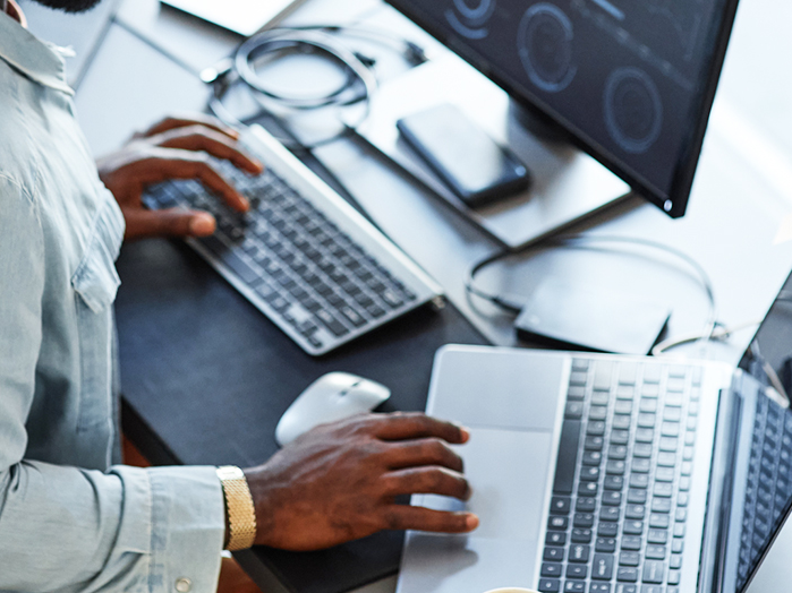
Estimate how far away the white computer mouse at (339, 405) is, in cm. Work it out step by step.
Opposite edges: (275, 433), (388, 389)
Physical size ≈ 9.9 cm
Size in the image = √((388 − 275)² + (433 − 389)²) = 121 px
Focal length ≈ 2580 px
Distance from the camera = focal length × physical size / size in the image = 2580 × 9.9 / 121 = 211.1 cm
